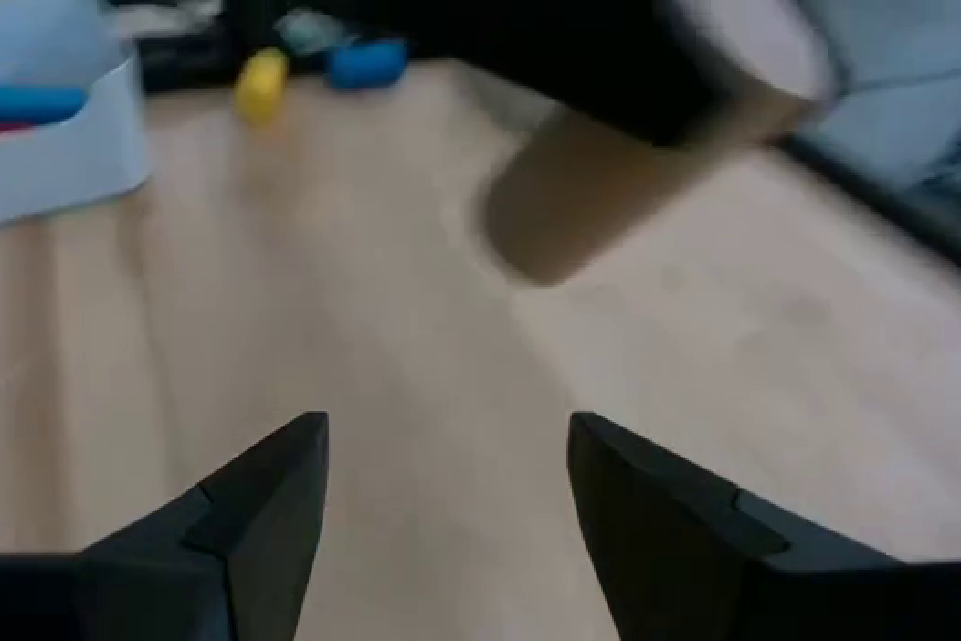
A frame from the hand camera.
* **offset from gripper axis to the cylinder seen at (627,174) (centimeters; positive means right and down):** (3.0, -4.6)
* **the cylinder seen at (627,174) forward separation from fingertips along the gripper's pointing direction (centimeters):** 1.0
